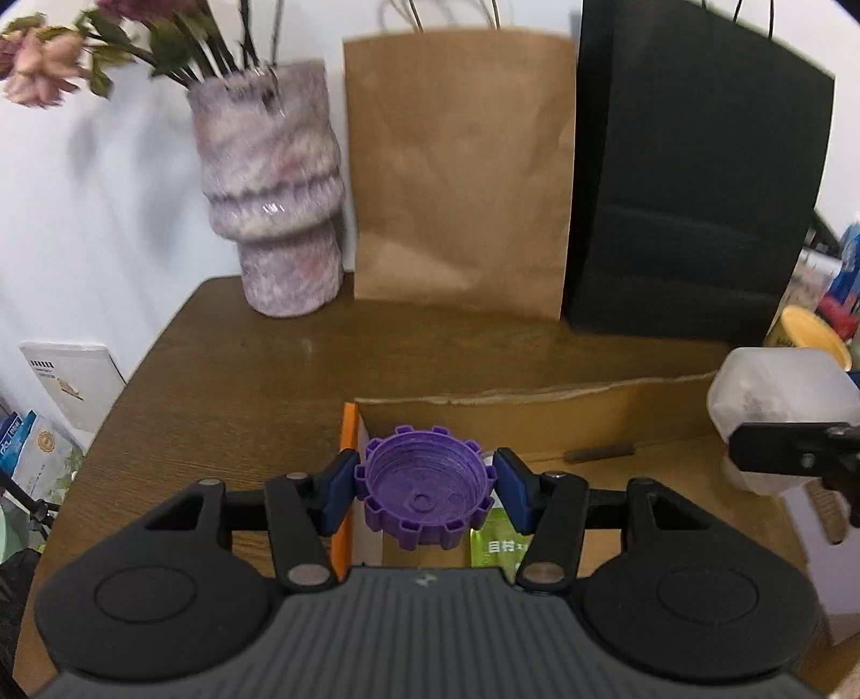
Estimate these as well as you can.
> If someone said the purple toothed cap seen at 422,484 is to the right of the vase in this photo, would they be right?
yes
> Taking image rows numbered from the bottom, is the row of the purple toothed cap seen at 422,484 minus the row of the vase negative or positive?
negative
> If you listed the objects in the order a Hebrew reader scans a line, which comes first, the vase or the purple toothed cap seen at 422,484?
the purple toothed cap
> Which of the brown bag seen at 461,120 or the purple toothed cap seen at 422,484 would a compact lightbox less easily hold for photographing?
the brown bag
